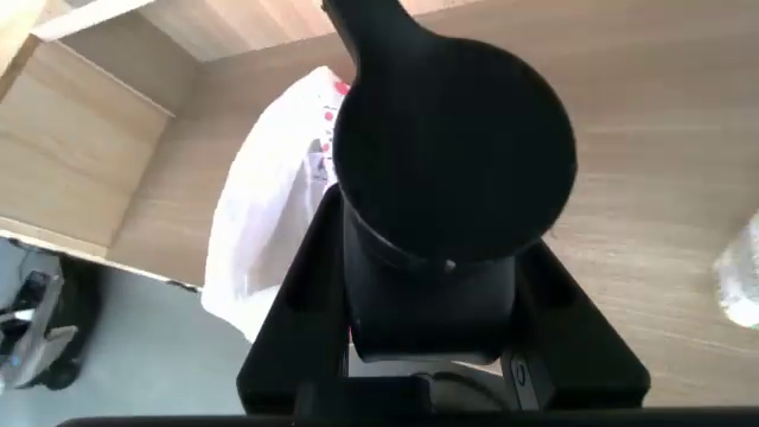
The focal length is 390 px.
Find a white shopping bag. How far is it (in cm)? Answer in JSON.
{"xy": [280, 178], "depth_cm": 56.0}
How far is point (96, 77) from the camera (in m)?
0.716
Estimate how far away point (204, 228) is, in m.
0.620
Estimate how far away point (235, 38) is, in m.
0.768
